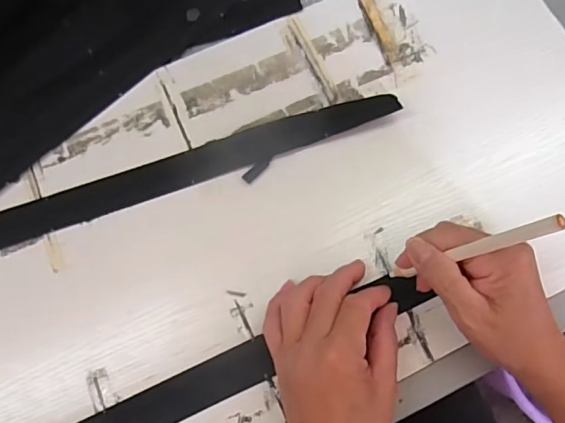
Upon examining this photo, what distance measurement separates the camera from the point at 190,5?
17.30 inches

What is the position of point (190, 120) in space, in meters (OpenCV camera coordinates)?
(-0.077, -0.076, 0.418)

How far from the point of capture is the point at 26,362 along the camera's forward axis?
37.2 cm

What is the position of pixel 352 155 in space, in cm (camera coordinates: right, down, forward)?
(5.7, -4.5, 39.5)

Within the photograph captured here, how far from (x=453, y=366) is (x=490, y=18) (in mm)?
301

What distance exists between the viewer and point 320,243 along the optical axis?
382 mm

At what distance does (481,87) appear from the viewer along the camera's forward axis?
414 mm

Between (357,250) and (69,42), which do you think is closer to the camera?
(357,250)

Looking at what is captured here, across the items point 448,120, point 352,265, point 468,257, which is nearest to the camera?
point 468,257

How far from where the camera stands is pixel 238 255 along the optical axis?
0.39 m

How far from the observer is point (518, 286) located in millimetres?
297

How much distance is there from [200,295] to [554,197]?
0.29 m

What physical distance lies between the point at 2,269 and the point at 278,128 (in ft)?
0.79

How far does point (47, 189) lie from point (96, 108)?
0.255ft

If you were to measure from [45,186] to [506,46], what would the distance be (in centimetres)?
40.6

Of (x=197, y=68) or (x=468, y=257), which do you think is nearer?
(x=468, y=257)

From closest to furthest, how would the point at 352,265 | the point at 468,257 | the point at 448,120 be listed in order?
the point at 468,257 → the point at 352,265 → the point at 448,120

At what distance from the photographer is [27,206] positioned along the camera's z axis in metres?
0.40

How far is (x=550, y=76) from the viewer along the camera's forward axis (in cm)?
40.8

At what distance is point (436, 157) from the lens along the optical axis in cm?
39.7

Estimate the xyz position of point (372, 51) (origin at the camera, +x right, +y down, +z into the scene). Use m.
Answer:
(0.079, -0.140, 0.425)

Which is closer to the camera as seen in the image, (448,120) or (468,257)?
(468,257)

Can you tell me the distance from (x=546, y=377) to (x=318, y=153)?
8.93 inches
